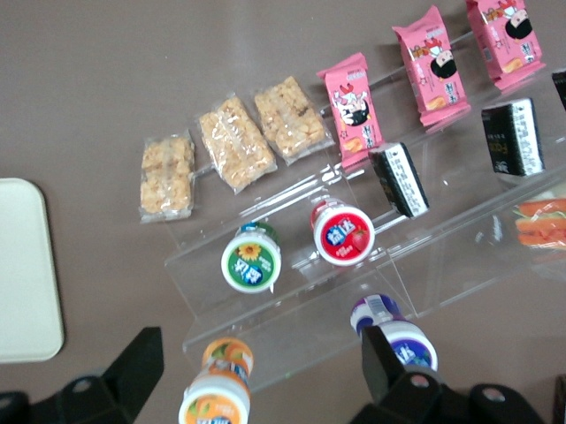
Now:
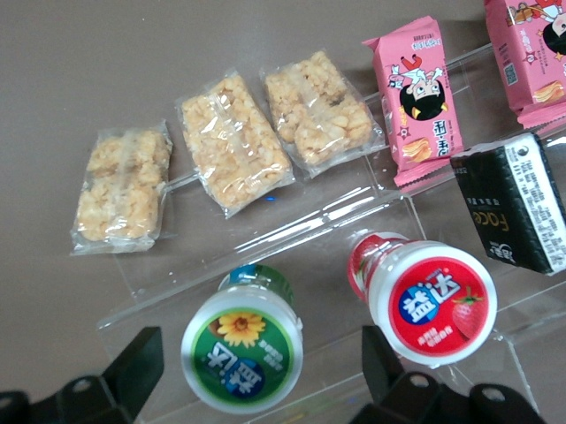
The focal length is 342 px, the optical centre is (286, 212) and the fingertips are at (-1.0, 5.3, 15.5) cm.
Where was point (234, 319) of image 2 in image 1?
[246, 247]
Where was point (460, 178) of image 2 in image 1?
[372, 165]
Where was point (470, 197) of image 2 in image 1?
[377, 176]
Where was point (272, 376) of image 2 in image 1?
[266, 273]
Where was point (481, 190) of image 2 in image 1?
[380, 173]
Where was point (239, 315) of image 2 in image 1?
[248, 245]
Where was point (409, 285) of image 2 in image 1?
[330, 226]
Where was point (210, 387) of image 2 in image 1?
[236, 280]
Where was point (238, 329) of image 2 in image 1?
[248, 252]
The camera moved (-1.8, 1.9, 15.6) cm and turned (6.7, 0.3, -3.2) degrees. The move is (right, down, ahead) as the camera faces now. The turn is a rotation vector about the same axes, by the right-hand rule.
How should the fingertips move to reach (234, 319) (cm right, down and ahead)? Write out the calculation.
In image 1: (246, 247)
Lens distortion: small
With the camera's turn undone = (246, 247) rotated by (-6.7, -0.3, 3.2) degrees = (240, 286)
Shift in y = 286 - 319 = -33 px
Pixels from centre = 286 - 212 = 74 px
Depth = (focal length × move down - pixels from centre × move ahead) / shift = (342 × 1.9 - 74 × 15.6) / (-33) = (649.8 - 1154.4) / (-33) = -504.6 / (-33) = 15.3 cm
Right of the camera = (x - centre x) × depth / focal length = (234 - 286) × 15.3 / 342 = -2.3 cm
Down from the camera = (y - centre y) × depth / focal length = (319 - 212) × 15.3 / 342 = 4.8 cm
Offset = (right, down, depth) - fingertips = (-2.3, 4.8, 15.3) - (-1.0, 5.3, 15.5) = (-1.3, -0.5, -0.2) cm
Between the fingers? yes
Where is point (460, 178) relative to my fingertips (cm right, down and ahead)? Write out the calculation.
In image 1: (372, 165)
Lens distortion: small
With the camera's turn undone = (372, 165) rotated by (-6.7, -0.3, 3.2) degrees = (371, 210)
Shift in x = 371 - 460 = -89 px
Pixels from centre = 371 - 286 = 85 px
Depth = (focal length × move right - pixels from centre × move ahead) / shift = (342 × (-1.8) - 85 × 15.6) / (-89) = (-615.6 - 1326) / (-89) = -1941.6 / (-89) = 21.8 cm
Right of the camera = (x - centre x) × depth / focal length = (460 - 286) × 21.8 / 342 = 11.1 cm
Down from the camera = (y - centre y) × depth / focal length = (178 - 212) × 21.8 / 342 = -2.2 cm
Offset = (right, down, depth) - fingertips = (11.1, -2.2, 21.8) - (-1.0, 5.3, 15.5) = (12.1, -7.5, 6.3) cm
Between the fingers? no
